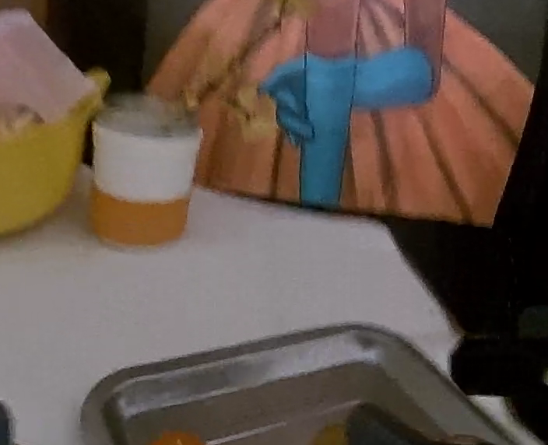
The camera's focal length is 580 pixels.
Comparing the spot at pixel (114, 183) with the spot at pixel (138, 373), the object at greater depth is the spot at pixel (114, 183).
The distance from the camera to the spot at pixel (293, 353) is 0.333 meters.
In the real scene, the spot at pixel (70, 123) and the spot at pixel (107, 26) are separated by 0.375 meters, point to point.
